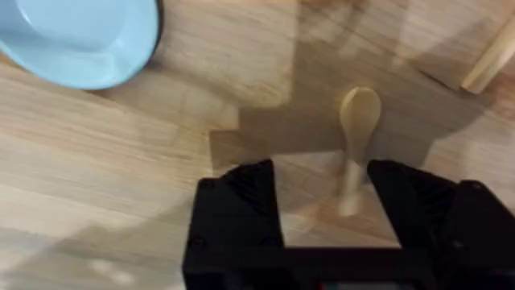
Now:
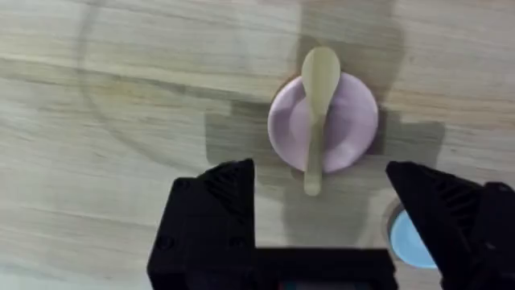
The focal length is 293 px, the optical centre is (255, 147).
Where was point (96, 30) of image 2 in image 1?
out of view
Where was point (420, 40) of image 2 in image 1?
out of view
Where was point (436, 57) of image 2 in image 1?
out of view
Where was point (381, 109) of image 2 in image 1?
out of view
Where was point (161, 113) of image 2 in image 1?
out of view
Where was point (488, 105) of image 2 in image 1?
out of view
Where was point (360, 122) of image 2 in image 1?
out of view
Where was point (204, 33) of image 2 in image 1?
out of view
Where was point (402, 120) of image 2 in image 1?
out of view
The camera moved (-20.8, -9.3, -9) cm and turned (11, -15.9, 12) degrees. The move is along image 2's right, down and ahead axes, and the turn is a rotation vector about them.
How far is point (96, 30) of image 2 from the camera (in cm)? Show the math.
In image 1: out of view, so can't triangulate
Depth by eye ≈ 20.5 cm
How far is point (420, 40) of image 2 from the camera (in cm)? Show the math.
In image 1: out of view, so can't triangulate
Depth by eye ≈ 19.7 cm
